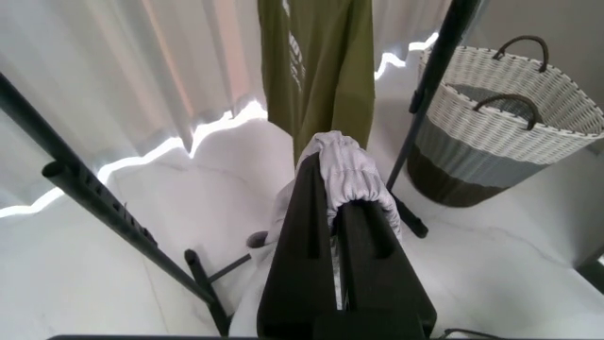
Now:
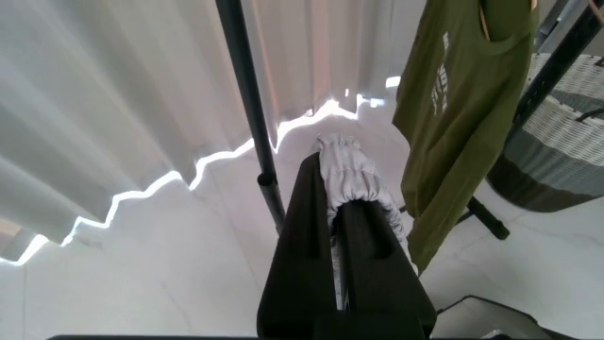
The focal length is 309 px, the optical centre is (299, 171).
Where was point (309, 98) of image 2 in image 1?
[225, 99]
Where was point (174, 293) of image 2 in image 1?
[55, 325]
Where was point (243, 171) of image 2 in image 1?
[155, 179]
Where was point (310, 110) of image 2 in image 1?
[229, 113]
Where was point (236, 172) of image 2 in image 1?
[146, 180]
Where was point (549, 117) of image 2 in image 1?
[451, 108]
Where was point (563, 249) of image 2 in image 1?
[479, 244]
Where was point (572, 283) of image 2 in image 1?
[487, 277]
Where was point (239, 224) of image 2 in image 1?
hidden
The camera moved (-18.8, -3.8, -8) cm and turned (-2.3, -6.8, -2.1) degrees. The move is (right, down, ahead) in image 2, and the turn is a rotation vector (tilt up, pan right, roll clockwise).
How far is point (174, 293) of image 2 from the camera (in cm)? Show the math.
Match in image 1: (55, 325)
Lens distortion: small
With the camera's turn undone = (55, 325) rotated by (2.3, 6.8, 2.1) degrees = (109, 291)
Parallax in x = 109 − 174 = -65 px
Pixels from centre = 109 − 299 = -190 px
Depth = (focal length × move right − pixels from centre × move ahead) ÷ parallax = (309 × (-18.8) − (-190) × (-8)) ÷ (-65) = (-5809.2 − 1520) ÷ (-65) = -7329.2 ÷ (-65) = 112.8 cm
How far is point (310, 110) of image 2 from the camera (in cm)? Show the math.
Match in image 1: (229, 113)
Lens distortion: small
With the camera's turn undone = (229, 113) rotated by (2.3, 6.8, 2.1) degrees = (269, 99)
Parallax in x = 269 − 310 = -41 px
Pixels from centre = 269 − 299 = -30 px
Depth = (focal length × move right − pixels from centre × move ahead) ÷ parallax = (309 × (-18.8) − (-30) × (-8)) ÷ (-41) = (-5809.2 − 240) ÷ (-41) = -6049.2 ÷ (-41) = 147.5 cm
